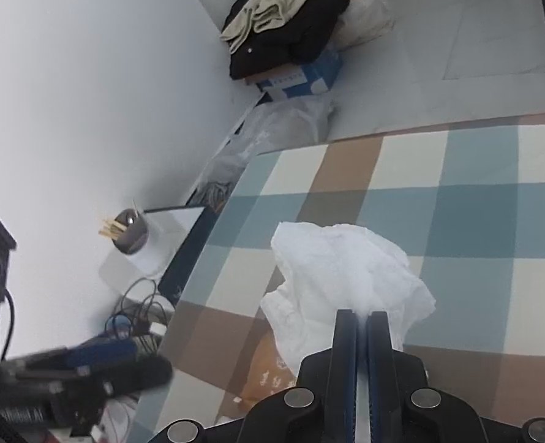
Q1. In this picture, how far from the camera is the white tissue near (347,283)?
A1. About 0.124 m

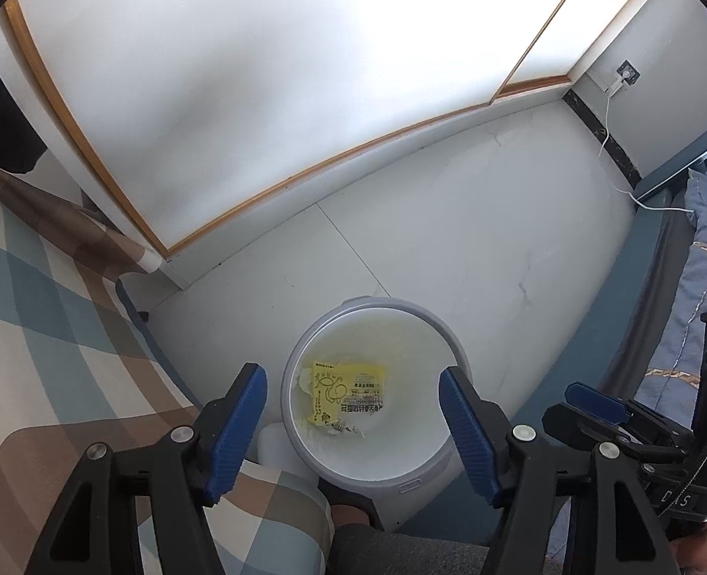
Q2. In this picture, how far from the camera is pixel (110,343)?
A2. About 0.203 m

